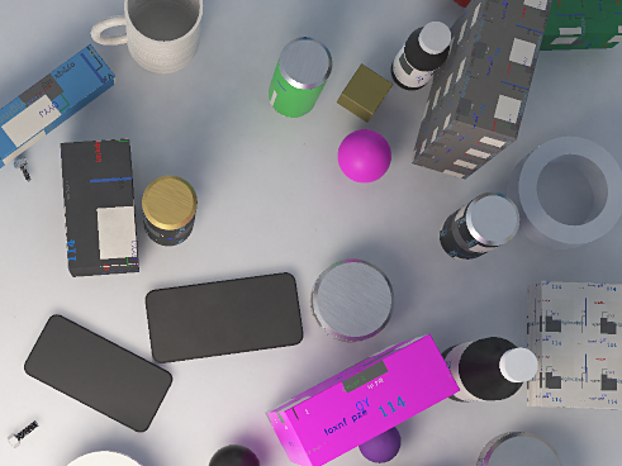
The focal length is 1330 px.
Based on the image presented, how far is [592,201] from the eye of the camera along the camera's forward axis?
4.765ft

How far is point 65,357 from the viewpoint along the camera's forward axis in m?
1.358

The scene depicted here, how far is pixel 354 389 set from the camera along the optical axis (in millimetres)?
1181

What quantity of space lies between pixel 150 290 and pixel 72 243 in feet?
0.371

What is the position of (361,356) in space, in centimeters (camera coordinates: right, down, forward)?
(5.3, 13.0, 140.1)

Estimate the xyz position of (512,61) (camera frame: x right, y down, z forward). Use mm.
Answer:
(187, -160, 1243)

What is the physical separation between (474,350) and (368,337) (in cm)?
14.2

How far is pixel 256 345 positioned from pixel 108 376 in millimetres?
156

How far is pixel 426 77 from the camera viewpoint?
1395 millimetres

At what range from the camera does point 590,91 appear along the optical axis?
1469 mm

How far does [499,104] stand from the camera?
1236mm

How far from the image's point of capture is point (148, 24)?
1420 mm

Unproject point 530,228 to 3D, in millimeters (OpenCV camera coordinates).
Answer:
(230, -5, 1408)

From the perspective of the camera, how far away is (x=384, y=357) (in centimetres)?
119.2

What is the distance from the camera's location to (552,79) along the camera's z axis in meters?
1.467
